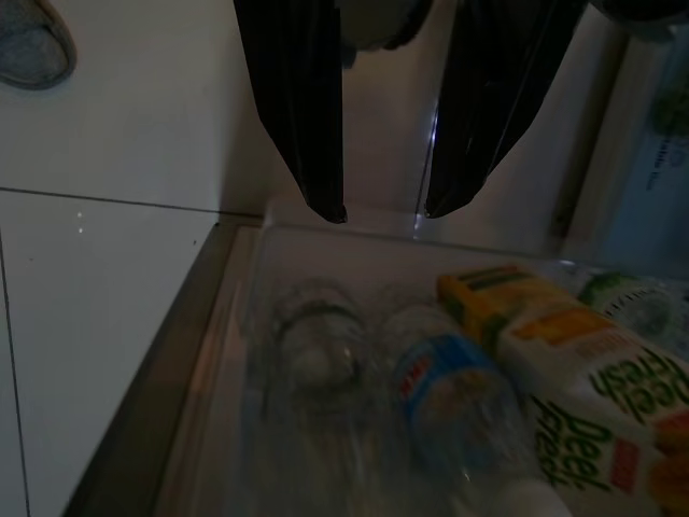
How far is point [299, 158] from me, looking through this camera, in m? 0.09 meters
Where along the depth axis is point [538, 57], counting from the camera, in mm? 73 millimeters
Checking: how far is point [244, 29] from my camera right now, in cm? 7 centimeters
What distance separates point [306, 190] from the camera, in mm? 95 millimeters
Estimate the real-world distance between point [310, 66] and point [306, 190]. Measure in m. 0.03 meters
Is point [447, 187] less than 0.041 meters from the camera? no
